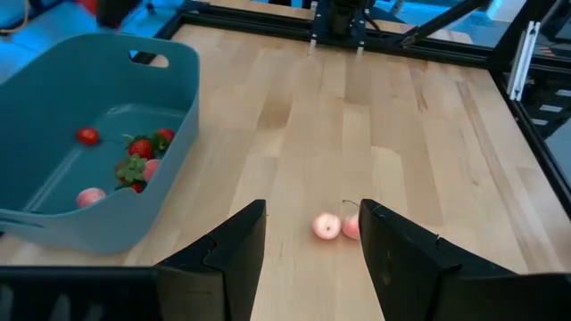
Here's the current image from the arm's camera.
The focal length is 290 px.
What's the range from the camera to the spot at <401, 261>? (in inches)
Roughly 2.8 inches from the viewpoint.
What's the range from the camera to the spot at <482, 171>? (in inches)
Roughly 17.7 inches from the viewpoint.
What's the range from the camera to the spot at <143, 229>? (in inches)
Roughly 12.7 inches from the viewpoint.
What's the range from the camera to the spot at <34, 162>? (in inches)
Roughly 13.7 inches from the viewpoint.
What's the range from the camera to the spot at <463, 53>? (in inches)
Roughly 26.0 inches from the viewpoint.
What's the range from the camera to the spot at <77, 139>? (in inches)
Roughly 16.0 inches from the viewpoint.
